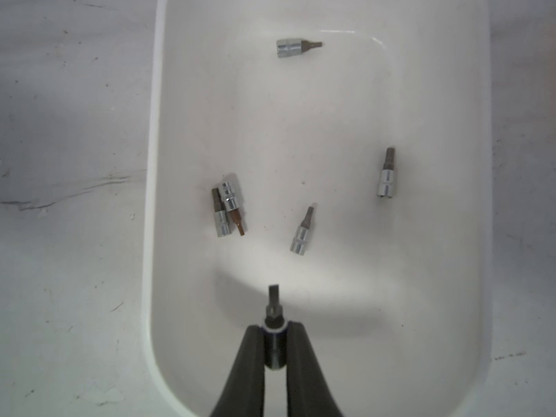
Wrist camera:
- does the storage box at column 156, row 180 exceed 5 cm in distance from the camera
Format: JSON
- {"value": true}
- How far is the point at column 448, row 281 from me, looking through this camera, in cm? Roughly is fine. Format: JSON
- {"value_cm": 13}
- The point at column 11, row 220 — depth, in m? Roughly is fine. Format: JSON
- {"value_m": 0.19}
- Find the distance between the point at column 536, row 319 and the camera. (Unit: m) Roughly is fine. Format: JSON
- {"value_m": 0.17}
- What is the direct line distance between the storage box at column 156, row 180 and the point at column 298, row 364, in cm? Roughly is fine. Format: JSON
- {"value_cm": 10}
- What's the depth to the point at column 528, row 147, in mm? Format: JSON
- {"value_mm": 174}
